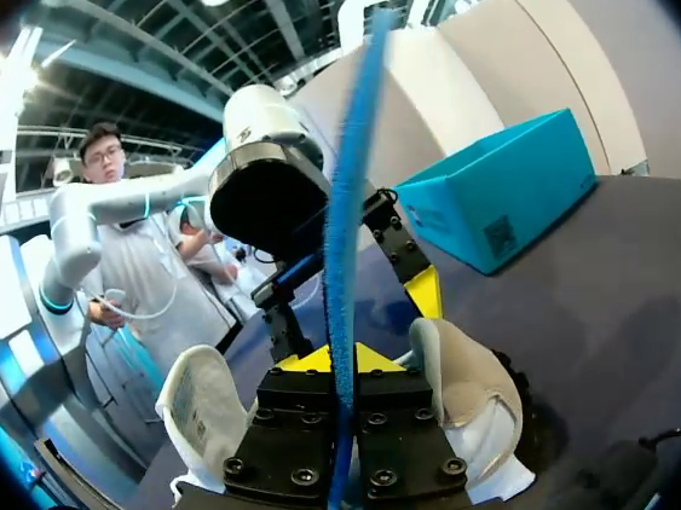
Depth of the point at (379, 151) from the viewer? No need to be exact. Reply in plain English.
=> Somewhere near 166 centimetres.
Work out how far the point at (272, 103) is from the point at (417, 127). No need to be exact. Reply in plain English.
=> ~148 centimetres
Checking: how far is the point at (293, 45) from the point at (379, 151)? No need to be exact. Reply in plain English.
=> Roughly 543 centimetres.
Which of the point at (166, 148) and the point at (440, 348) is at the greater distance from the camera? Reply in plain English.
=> The point at (166, 148) is the more distant one.
